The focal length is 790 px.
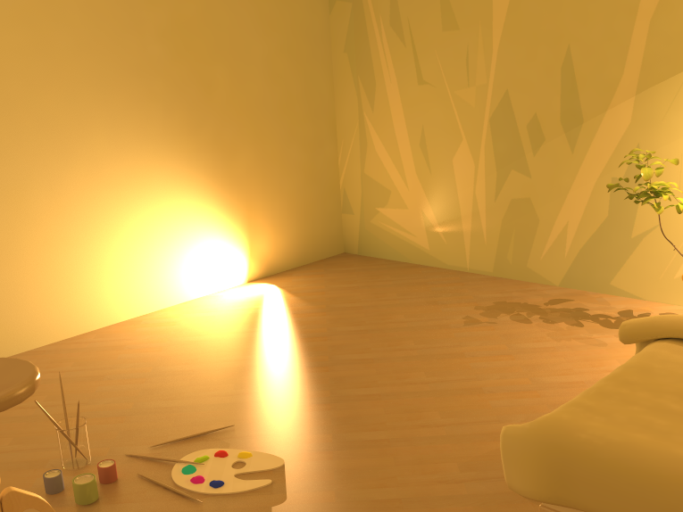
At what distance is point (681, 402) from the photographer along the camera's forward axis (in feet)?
6.45

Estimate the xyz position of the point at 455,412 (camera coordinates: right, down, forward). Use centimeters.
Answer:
(42, 58, 295)

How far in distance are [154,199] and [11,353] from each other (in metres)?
1.11

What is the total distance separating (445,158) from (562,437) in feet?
10.1

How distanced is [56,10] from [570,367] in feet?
9.49

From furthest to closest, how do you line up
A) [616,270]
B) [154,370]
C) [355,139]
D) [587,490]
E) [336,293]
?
[355,139], [336,293], [616,270], [154,370], [587,490]

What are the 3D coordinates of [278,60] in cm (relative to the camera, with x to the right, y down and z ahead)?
(-39, -120, 486)

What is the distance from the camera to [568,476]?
5.97 ft

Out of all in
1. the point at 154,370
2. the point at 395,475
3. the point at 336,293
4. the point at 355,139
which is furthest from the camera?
the point at 355,139

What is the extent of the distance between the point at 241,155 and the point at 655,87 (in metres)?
2.29

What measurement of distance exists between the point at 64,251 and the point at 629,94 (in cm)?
291

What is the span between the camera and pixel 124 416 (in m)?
3.07

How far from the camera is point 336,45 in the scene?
5.15m

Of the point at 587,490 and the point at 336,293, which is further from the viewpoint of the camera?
the point at 336,293

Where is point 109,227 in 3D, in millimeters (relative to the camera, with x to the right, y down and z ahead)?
(-1228, -153, 4139)

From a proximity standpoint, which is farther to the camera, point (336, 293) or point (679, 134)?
point (336, 293)

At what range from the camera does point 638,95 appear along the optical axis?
3899 millimetres

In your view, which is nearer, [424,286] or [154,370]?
[154,370]

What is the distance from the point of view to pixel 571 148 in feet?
13.8

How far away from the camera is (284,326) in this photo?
4033 mm

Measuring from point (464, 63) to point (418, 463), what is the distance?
265cm

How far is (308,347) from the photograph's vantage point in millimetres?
3708

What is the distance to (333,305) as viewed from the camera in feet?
14.2
